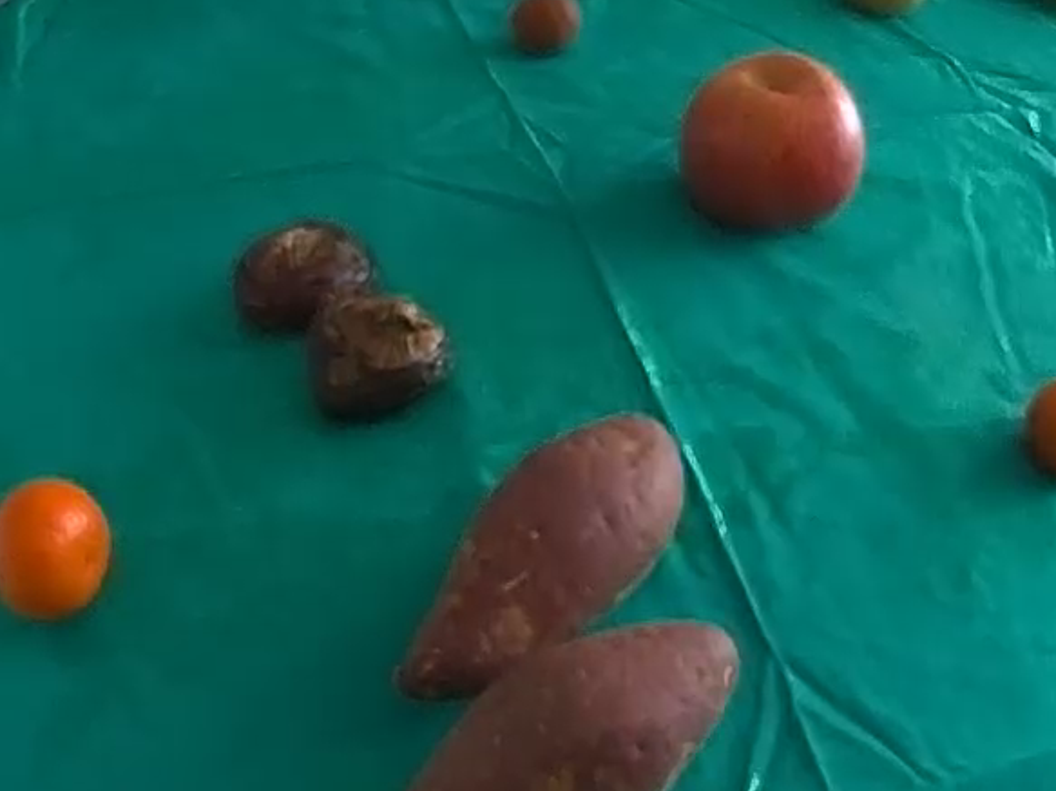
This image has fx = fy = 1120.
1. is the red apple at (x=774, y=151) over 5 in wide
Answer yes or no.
no
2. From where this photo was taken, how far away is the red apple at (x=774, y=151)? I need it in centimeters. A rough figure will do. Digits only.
36
